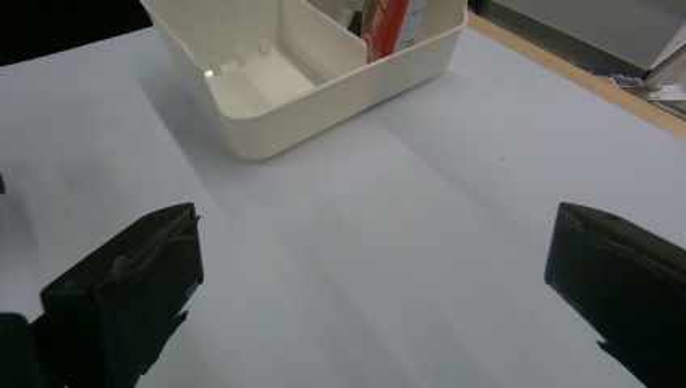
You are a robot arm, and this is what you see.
Question: The carton at [385, 25] — depth (inches)? No need to be exact.
Answer: 10 inches

Question: How much larger is the depth of pixel [575, 49] than that of pixel [400, 112] (inches)? No need to be exact.
Answer: 45 inches

Question: Report the depth value at pixel [272, 338]. Measure in inches. No need to be exact.
Answer: 8 inches

